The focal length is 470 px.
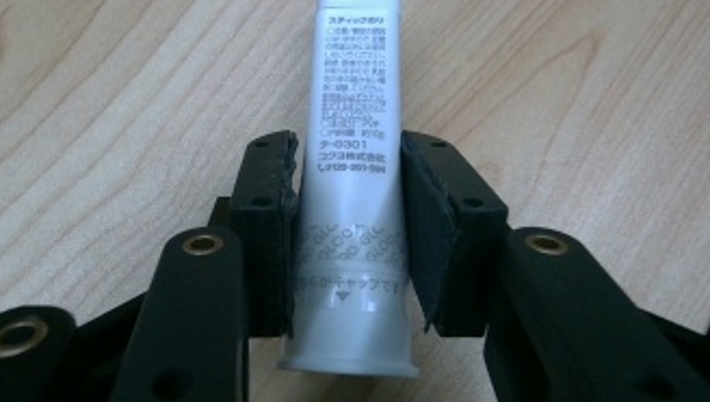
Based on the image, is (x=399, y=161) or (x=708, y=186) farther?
(x=708, y=186)

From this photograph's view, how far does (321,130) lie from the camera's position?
85 mm

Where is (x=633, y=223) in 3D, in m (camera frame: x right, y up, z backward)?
(0.064, -0.005, -0.115)

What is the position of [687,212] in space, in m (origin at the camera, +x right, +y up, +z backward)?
(0.077, -0.003, -0.117)

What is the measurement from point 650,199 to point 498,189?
0.117 ft

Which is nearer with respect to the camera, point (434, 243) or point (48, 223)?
point (434, 243)

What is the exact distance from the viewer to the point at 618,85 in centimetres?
12.6

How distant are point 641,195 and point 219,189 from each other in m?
0.101

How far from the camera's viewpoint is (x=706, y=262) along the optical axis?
113 millimetres

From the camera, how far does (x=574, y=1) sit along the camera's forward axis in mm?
134

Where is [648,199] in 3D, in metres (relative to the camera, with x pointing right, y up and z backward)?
(0.069, 0.000, -0.117)

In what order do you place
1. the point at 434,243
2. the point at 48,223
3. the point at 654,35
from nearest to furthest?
the point at 434,243 < the point at 48,223 < the point at 654,35

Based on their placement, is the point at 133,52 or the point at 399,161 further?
the point at 133,52

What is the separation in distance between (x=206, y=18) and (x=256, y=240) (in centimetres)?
8.3

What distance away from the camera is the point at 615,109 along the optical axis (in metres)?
0.124

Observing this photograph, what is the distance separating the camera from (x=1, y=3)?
0.124 meters

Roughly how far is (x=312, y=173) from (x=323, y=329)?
0.027 meters

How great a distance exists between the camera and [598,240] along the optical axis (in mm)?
113

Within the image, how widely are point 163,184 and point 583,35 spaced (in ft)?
0.384

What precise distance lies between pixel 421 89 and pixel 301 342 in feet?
0.241

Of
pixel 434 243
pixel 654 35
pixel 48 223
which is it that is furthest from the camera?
pixel 654 35

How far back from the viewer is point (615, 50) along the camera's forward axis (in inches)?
5.09

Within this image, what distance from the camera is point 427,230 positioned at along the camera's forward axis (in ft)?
0.257
